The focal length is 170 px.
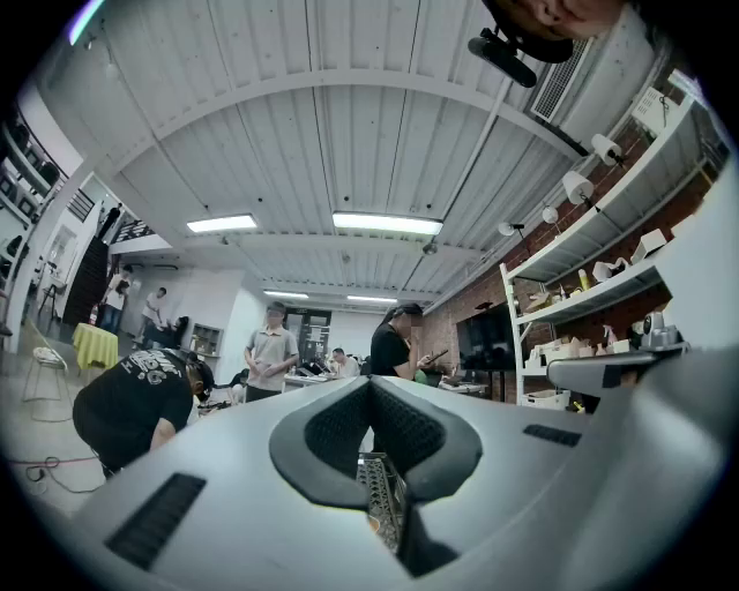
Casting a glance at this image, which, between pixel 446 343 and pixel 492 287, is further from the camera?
pixel 446 343

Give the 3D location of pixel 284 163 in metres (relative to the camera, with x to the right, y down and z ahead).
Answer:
(-0.875, -1.375, 1.489)

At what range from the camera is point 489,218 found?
2.001 metres

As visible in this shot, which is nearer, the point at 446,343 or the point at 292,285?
the point at 446,343

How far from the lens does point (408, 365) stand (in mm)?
951

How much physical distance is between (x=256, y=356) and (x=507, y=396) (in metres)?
2.880

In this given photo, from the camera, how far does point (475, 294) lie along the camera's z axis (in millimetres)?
2816

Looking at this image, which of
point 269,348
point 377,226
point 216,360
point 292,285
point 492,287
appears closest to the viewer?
point 269,348

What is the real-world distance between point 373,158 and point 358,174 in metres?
0.250

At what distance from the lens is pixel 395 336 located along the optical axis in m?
1.058

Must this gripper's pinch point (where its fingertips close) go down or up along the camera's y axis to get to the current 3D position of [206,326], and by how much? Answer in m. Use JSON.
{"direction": "down", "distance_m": 0.691}

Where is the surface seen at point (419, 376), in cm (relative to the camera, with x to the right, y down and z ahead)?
(65.0, 104.8, 199.3)

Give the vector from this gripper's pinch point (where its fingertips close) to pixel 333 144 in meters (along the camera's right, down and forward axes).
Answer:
(-0.333, -1.462, 1.233)

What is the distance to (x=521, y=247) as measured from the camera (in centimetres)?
182.6

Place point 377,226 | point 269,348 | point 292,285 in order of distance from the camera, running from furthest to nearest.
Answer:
1. point 292,285
2. point 377,226
3. point 269,348

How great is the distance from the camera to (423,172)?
61.47 inches

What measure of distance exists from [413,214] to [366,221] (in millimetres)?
758

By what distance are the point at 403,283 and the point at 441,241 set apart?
158.4 centimetres

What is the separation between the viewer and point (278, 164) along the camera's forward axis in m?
1.492

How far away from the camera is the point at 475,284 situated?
2.849 m

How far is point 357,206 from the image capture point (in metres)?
2.065

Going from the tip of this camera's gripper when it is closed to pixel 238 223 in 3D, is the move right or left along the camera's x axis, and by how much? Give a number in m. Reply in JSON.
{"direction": "left", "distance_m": 1.581}

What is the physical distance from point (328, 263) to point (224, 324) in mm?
2700

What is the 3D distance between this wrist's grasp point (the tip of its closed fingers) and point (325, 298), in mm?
4776

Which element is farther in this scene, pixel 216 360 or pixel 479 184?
pixel 216 360

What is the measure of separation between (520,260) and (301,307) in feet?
17.366

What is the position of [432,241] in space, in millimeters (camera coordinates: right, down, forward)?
(1023, -806, 2587)
